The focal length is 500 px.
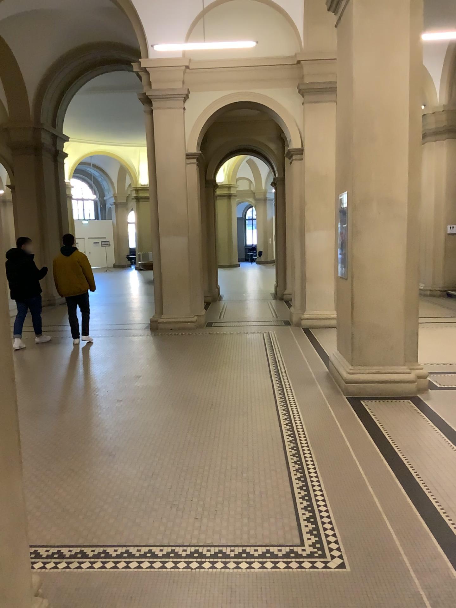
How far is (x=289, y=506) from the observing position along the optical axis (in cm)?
305

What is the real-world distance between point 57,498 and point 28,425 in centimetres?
143

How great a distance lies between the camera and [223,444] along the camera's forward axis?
3979 millimetres

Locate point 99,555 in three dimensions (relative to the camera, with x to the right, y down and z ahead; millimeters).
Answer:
(-660, 1340, 2617)

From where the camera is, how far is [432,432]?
13.4ft

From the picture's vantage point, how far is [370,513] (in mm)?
2936

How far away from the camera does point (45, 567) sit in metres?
2.55

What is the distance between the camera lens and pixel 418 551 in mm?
2580

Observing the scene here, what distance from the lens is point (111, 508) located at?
121 inches

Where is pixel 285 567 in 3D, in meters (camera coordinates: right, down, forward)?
(0.29, 1.34, 2.49)

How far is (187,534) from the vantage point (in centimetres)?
279

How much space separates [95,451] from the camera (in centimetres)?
388

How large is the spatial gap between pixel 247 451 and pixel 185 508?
884mm

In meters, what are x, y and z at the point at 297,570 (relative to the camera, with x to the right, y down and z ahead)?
(0.34, 1.34, 2.47)
